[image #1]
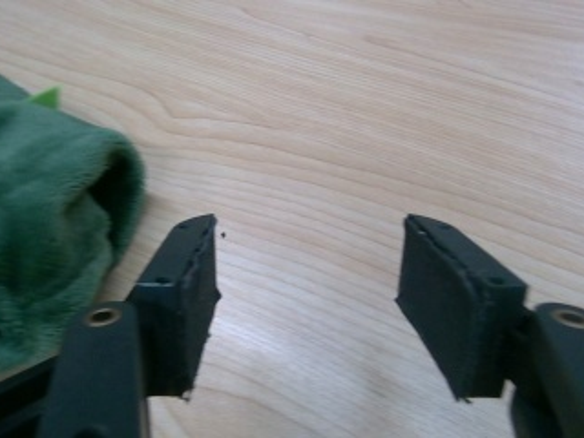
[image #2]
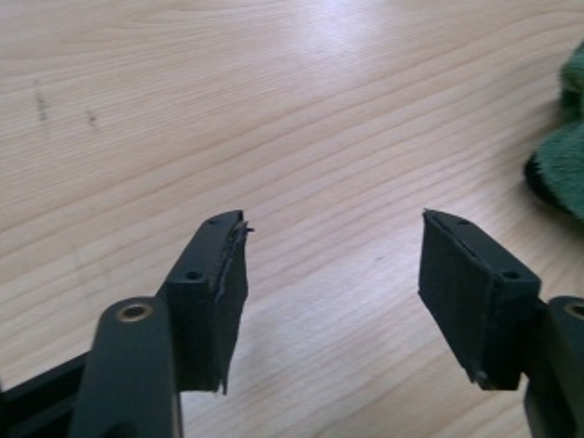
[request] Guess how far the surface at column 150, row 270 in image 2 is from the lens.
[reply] 15.2cm
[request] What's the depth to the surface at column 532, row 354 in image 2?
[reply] 7.0cm
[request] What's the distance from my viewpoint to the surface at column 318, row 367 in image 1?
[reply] 13.9cm
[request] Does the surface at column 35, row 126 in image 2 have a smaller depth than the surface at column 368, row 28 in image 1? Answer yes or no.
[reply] yes
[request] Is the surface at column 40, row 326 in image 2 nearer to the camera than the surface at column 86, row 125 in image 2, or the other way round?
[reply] the surface at column 40, row 326 in image 2
